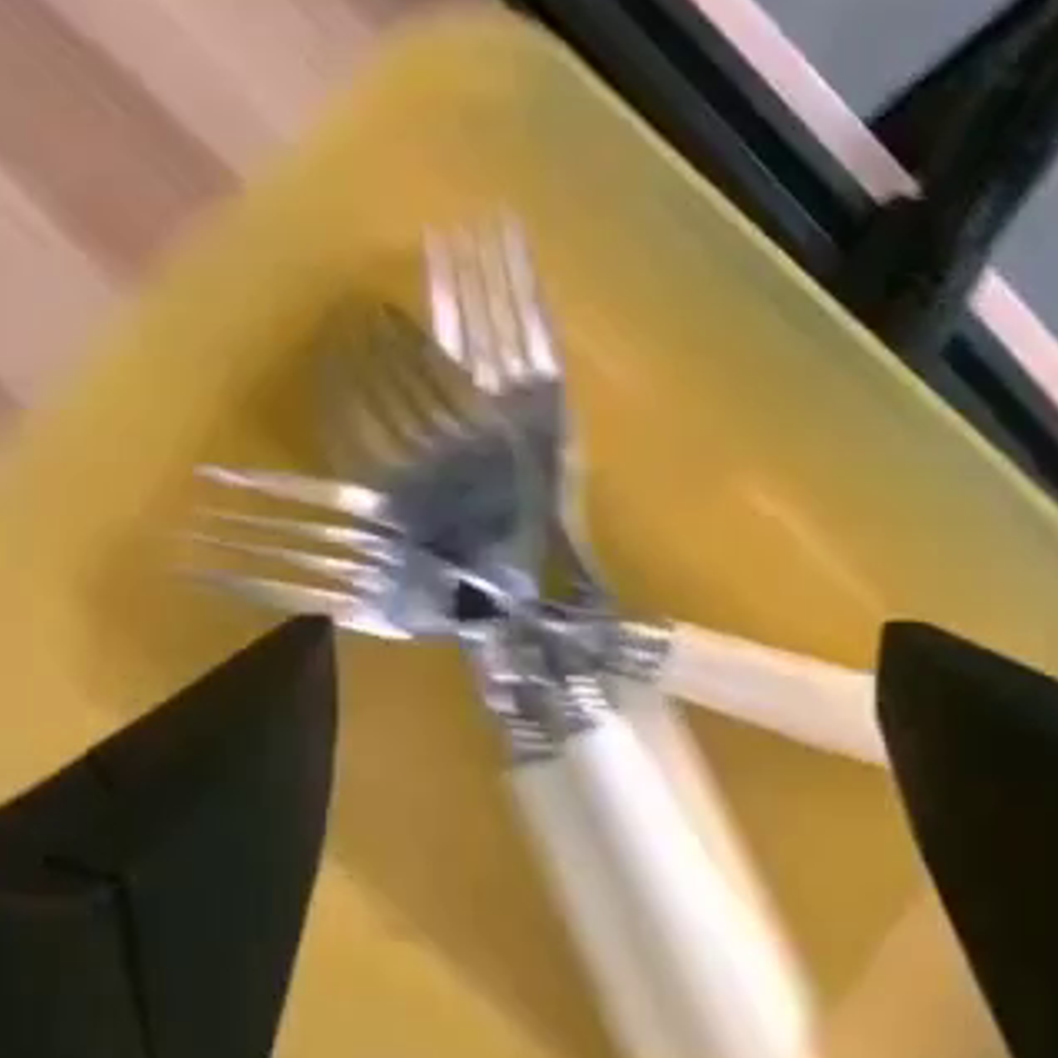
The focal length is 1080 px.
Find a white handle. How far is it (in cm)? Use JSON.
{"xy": [687, 969], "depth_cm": 19.4}
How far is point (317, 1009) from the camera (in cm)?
19.4
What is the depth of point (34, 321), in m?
0.194
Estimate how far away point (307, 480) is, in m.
0.195
